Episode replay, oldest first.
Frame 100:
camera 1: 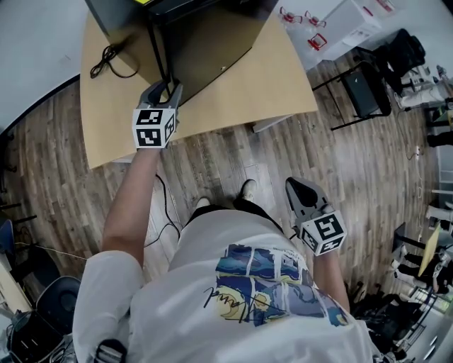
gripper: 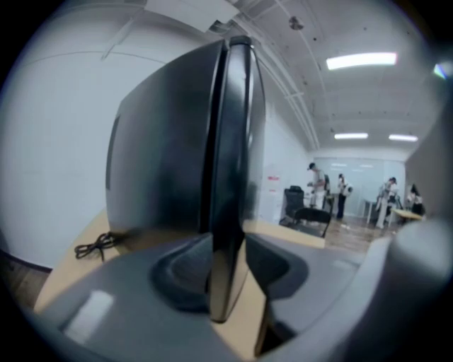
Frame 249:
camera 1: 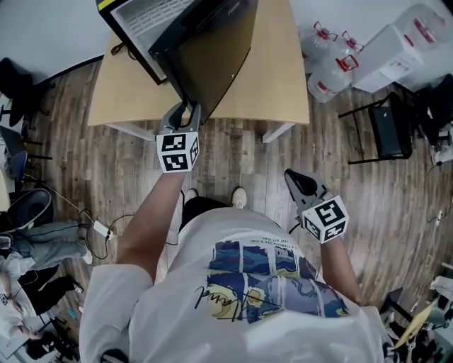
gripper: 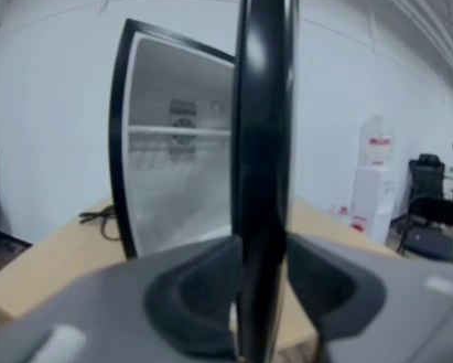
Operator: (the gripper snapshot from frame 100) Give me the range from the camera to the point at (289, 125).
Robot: approx. 257.4cm
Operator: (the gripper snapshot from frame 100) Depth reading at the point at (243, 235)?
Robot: approx. 9.9cm
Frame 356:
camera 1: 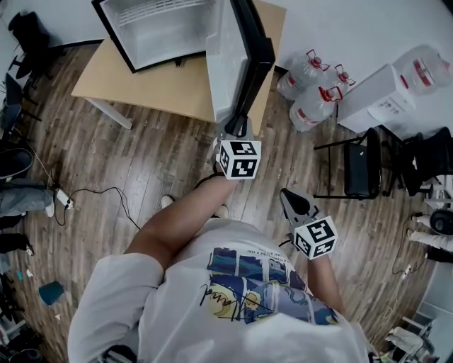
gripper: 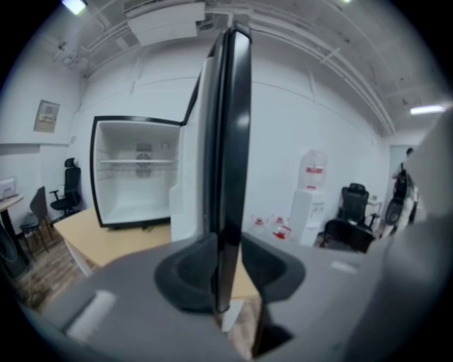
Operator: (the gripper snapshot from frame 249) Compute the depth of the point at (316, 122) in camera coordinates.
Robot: approx. 113.2cm
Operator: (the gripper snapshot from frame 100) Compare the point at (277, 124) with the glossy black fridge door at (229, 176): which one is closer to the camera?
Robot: the glossy black fridge door at (229, 176)
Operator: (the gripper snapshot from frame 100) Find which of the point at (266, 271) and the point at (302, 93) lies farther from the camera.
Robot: the point at (302, 93)
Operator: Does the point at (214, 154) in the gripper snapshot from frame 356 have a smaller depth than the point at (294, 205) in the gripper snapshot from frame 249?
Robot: yes
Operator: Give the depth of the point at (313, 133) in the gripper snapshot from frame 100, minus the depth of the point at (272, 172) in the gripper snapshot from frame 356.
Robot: 166.0cm
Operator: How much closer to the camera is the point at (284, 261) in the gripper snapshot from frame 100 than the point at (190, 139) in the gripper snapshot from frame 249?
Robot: 48.2cm
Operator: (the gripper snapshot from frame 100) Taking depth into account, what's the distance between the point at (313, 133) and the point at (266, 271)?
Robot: approx. 430.2cm
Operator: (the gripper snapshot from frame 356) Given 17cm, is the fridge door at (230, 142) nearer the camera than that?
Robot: yes
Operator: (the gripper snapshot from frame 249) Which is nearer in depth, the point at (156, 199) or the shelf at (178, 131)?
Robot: the shelf at (178, 131)
